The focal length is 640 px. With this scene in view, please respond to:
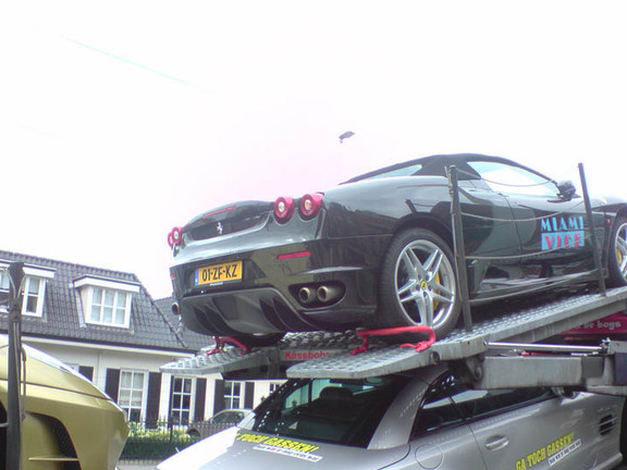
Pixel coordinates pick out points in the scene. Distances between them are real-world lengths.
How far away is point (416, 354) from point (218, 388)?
68.6 ft

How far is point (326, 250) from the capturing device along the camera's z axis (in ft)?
11.8

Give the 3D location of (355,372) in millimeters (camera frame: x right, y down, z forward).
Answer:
(196, 644, 2992)

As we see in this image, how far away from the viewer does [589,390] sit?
3811 millimetres

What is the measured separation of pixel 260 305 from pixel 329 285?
0.46 metres

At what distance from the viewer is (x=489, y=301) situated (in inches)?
165

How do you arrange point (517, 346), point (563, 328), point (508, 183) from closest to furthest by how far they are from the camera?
1. point (517, 346)
2. point (563, 328)
3. point (508, 183)

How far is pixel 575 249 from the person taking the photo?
196 inches

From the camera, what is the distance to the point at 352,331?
14.0ft

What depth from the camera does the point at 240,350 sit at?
4625mm

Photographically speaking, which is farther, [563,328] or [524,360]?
[563,328]

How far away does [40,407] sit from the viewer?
2.97m

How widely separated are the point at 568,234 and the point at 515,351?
1.78 m

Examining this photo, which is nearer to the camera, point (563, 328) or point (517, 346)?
point (517, 346)

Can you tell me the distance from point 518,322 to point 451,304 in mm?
403

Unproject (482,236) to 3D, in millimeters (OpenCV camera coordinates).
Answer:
(1142, 11, 4322)

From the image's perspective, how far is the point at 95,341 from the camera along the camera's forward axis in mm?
19771

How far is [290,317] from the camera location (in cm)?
373

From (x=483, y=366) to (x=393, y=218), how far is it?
1.01m

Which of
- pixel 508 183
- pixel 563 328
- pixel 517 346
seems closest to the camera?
pixel 517 346

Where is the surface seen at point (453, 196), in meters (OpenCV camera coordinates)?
(0.81, -0.22, 3.69)

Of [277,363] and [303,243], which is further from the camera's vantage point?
[277,363]

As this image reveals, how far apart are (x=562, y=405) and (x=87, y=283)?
18958 millimetres
